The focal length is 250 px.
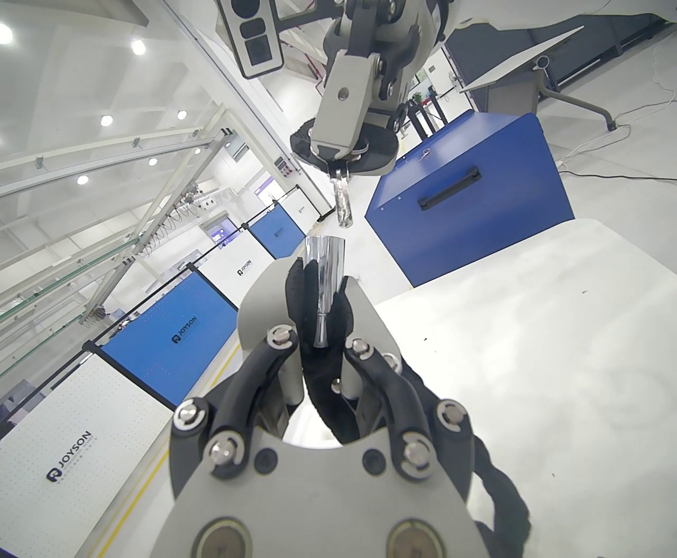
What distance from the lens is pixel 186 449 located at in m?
0.063

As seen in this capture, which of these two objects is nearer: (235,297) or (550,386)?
(550,386)

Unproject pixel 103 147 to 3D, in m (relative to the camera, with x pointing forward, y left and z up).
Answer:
(3.786, 3.514, 2.169)

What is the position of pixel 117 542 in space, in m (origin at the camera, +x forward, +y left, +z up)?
(1.642, 1.547, -1.940)

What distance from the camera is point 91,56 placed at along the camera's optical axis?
2.828 meters

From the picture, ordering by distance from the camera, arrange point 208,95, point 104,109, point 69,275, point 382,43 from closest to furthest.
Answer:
point 382,43, point 104,109, point 69,275, point 208,95

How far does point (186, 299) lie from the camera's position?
3.103 m

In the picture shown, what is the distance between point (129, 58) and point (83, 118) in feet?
3.524

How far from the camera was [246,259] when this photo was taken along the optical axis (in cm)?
414.1

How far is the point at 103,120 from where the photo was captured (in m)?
3.595

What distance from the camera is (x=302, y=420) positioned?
19.22 inches

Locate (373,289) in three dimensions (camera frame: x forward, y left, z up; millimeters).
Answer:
(2115, -413, -51)

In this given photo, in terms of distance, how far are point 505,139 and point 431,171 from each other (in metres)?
0.157

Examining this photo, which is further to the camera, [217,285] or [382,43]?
[217,285]

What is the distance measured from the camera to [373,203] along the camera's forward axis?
0.722m

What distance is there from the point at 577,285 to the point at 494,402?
232 millimetres

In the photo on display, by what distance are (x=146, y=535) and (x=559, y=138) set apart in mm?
4323

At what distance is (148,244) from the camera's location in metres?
5.243

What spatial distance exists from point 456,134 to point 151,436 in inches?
139.33

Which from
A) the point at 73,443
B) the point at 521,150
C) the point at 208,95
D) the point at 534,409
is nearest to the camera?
the point at 534,409

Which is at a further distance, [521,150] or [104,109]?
[104,109]

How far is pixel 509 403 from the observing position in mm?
315

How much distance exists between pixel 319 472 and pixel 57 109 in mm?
5071
